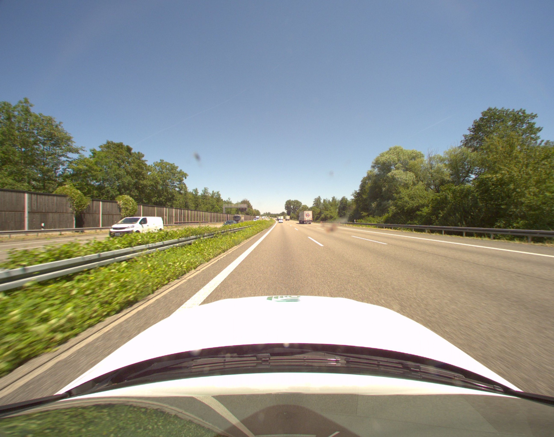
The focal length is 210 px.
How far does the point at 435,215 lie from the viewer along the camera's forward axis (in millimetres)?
20672

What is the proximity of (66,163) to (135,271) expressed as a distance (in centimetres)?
3080

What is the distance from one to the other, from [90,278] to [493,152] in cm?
2623

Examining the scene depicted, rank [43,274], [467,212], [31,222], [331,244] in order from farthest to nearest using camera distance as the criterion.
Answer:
[31,222] → [467,212] → [331,244] → [43,274]

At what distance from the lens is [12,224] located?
18647 mm

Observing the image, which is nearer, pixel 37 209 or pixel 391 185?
pixel 37 209

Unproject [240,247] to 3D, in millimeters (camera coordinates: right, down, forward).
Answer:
(-2258, 1668, 11557)

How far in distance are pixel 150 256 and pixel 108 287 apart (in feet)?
10.6

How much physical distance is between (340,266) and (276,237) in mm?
10917

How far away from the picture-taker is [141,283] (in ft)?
13.5

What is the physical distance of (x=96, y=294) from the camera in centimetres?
354

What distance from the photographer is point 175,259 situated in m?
6.54

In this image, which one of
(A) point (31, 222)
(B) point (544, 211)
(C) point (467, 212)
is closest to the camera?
(B) point (544, 211)

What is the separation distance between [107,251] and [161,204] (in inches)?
1867

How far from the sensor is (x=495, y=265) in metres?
6.26

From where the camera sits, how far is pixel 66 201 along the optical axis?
22.8 metres

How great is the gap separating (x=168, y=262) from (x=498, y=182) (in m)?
23.7

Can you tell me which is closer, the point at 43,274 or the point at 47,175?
the point at 43,274

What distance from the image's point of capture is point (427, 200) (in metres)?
24.5

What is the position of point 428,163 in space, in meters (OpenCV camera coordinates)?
(32.80, -11.79, 45.97)

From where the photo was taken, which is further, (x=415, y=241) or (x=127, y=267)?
(x=415, y=241)

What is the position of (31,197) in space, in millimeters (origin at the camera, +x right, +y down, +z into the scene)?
(-24015, -1910, 19938)

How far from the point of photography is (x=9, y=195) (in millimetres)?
18460
